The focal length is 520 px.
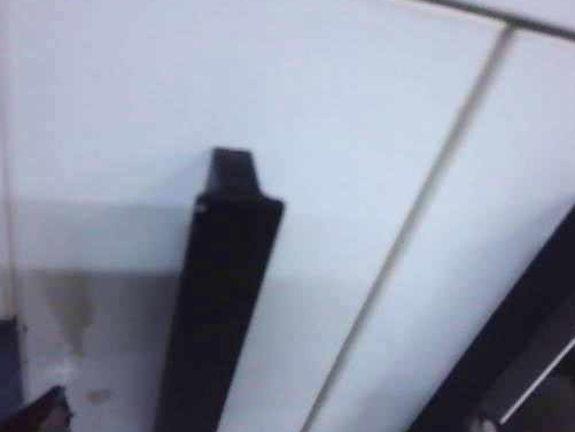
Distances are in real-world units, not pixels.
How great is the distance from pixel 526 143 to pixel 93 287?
3.73 inches

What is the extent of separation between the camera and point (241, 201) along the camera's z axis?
3.34 inches

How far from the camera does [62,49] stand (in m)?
0.082

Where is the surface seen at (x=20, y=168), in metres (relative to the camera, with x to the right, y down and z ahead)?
(-0.046, -0.008, 0.093)

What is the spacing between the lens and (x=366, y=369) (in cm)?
14.9

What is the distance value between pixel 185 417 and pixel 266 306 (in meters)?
0.031

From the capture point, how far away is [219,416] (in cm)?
12.6

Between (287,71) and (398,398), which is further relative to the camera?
(398,398)

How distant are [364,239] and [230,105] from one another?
0.044 meters

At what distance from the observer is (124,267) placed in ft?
0.361

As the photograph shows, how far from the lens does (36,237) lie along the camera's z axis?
0.103 meters

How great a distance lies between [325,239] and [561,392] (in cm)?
12.3

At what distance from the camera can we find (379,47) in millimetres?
89

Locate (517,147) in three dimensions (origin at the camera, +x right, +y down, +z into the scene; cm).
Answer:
(4.7, -1.4, 10.4)

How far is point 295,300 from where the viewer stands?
0.125 m

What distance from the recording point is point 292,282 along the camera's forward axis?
12.0 centimetres

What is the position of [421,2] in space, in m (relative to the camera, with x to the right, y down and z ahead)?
(0.023, -0.036, 0.086)

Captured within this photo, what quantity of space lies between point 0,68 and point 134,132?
21mm

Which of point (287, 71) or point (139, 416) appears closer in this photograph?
point (287, 71)

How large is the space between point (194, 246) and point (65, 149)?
0.028 m
